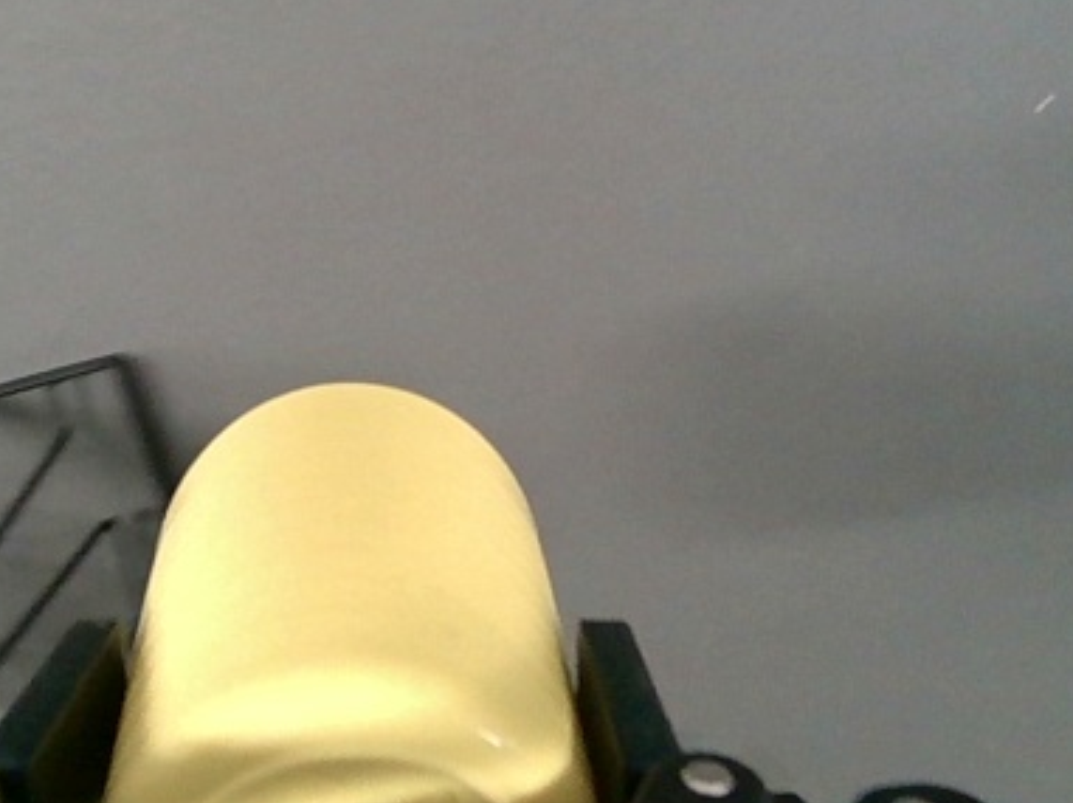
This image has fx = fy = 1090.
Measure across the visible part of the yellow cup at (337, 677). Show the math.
Physical size: about 5.3 cm
Endpoints: (133, 677), (564, 677)
Size in pixels = 564 - 133 = 431 px
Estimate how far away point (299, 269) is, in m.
0.378
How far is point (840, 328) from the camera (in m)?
0.369
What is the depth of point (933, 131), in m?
0.352
